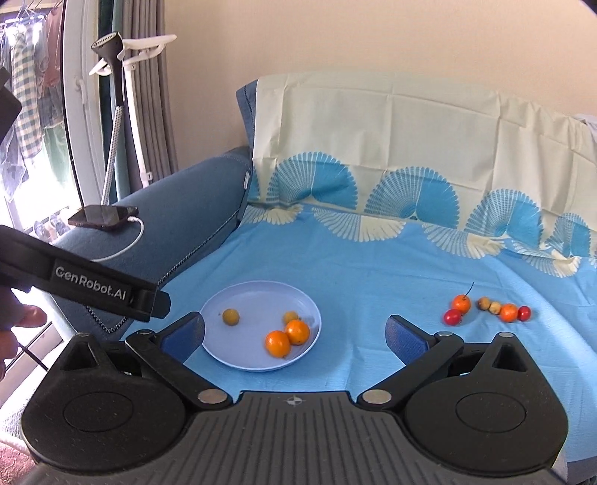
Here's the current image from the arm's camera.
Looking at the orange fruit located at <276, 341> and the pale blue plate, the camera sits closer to the orange fruit.
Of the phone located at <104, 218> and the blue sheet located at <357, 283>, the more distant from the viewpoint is the blue sheet.
